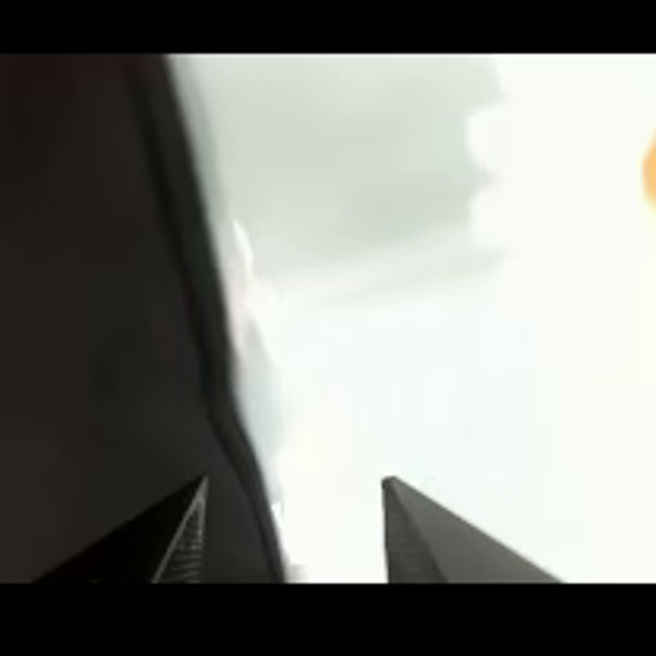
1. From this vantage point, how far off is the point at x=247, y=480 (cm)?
Maybe 26.9 centimetres.
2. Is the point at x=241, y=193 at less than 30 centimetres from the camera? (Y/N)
Y
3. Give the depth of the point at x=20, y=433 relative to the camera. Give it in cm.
About 29.5 centimetres.
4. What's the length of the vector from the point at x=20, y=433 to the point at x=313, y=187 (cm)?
My estimate is 17.2 centimetres.
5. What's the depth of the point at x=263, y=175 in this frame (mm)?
217 millimetres or so.
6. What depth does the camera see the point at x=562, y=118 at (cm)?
18.1 centimetres from the camera.
